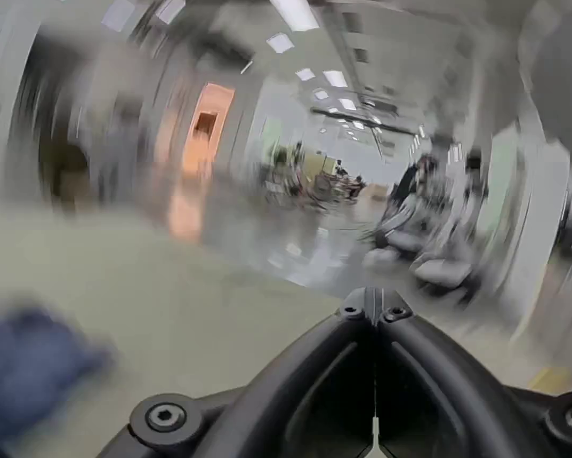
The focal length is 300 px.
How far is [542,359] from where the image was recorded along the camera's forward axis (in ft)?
2.515

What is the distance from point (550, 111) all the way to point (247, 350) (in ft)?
4.662

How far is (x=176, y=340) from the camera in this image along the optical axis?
682mm

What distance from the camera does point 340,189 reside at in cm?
540.0

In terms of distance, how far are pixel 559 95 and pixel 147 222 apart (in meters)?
1.925

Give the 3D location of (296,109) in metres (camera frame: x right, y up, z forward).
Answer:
(0.131, 2.095, 5.121)

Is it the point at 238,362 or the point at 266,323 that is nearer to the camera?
the point at 238,362

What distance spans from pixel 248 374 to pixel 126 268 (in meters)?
0.503

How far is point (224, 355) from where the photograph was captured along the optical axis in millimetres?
696

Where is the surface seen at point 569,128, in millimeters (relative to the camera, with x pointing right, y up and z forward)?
(1166, 369, 814)

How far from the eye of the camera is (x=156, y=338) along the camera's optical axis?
0.657 m

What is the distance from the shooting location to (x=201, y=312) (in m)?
0.844

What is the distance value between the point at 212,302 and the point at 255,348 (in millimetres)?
216

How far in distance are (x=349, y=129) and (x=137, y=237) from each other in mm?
4768

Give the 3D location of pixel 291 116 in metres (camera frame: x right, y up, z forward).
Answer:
(0.052, 1.969, 5.151)

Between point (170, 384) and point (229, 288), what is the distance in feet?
1.741

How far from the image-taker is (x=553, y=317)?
790 millimetres

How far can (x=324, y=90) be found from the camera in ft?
16.547

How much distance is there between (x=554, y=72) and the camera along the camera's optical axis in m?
0.734

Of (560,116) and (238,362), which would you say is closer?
(238,362)
